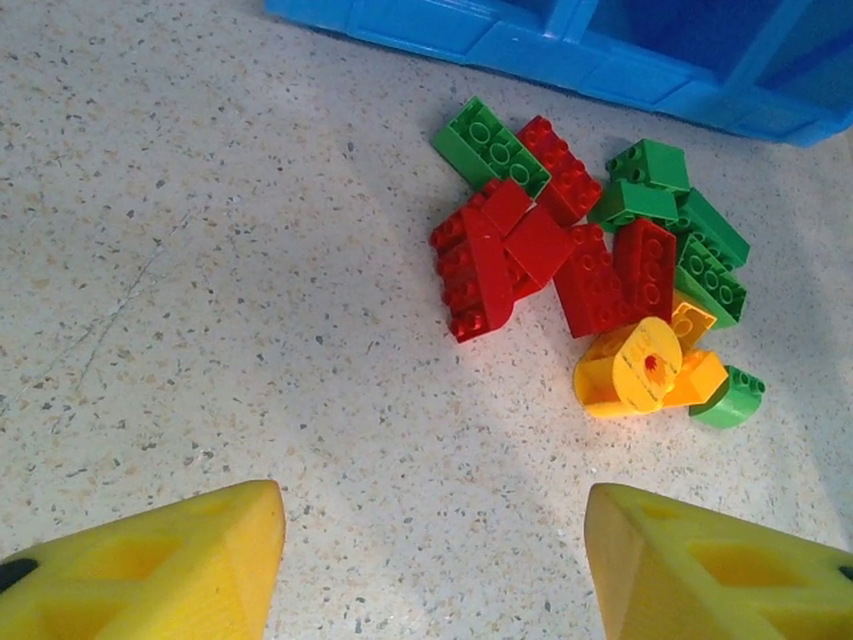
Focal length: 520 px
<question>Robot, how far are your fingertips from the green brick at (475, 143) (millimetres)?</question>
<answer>233 mm.</answer>
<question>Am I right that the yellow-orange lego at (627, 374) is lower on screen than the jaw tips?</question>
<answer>No.</answer>
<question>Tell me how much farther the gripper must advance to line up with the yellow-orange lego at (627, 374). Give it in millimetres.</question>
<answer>Approximately 170 mm.</answer>
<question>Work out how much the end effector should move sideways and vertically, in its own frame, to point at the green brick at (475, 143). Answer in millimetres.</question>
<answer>You'd move 21 mm right and 30 mm up.</answer>
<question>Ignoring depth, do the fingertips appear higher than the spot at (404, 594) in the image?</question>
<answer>Yes.</answer>
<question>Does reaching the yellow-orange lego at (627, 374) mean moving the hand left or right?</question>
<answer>Confirmed: right.</answer>
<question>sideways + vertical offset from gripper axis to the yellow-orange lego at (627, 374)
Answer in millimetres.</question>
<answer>You'd move 104 mm right and 80 mm down.</answer>
